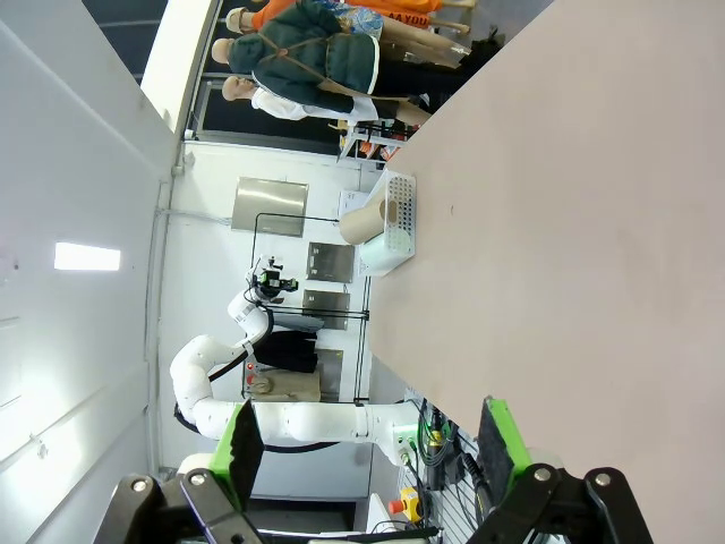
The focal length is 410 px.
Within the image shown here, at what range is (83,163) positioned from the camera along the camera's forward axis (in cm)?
213.8

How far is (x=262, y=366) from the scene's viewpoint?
4050 millimetres

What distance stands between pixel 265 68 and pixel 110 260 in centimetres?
202.1

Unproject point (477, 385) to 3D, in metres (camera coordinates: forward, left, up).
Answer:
(0.574, -0.161, -0.149)

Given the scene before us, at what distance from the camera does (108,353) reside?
2.903 metres

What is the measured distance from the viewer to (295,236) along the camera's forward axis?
13.892ft

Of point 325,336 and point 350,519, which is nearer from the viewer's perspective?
point 325,336

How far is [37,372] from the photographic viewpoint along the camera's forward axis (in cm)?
184.1

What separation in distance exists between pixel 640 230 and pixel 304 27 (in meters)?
2.117

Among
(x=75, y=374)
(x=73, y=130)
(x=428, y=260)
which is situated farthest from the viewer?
(x=75, y=374)

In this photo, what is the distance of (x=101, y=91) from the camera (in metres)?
2.021

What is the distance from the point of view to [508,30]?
79.01 inches

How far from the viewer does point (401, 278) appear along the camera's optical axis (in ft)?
3.235

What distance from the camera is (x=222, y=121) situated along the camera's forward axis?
4055 millimetres

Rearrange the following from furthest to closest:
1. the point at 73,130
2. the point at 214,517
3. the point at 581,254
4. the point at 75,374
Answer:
the point at 75,374
the point at 73,130
the point at 581,254
the point at 214,517

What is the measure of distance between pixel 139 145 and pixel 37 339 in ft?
5.920

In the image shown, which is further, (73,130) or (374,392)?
(374,392)

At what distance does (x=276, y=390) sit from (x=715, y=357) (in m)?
4.083

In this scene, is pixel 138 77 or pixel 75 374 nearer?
pixel 75 374

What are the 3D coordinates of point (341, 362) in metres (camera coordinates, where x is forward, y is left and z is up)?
(4.279, 0.271, -0.828)

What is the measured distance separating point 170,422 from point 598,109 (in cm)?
464.2

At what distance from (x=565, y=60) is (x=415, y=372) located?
0.644m

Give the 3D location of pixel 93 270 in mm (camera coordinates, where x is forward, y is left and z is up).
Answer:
(2547, 2002, 97)
